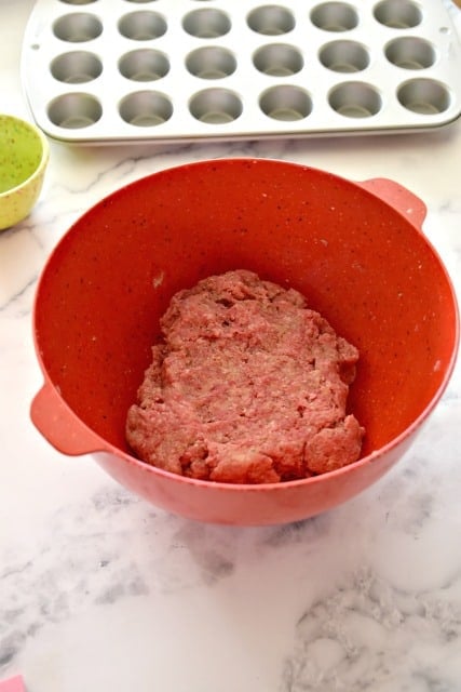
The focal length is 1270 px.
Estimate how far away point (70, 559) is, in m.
0.91
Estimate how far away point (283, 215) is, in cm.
101.2
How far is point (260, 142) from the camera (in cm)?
119.3
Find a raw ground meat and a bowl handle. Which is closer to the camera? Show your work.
Raw ground meat: at (245, 387), depth ~ 96.2 cm
Bowl handle: at (62, 424), depth ~ 80.9 cm
Comparison: 80.9 < 96.2
Answer: bowl handle
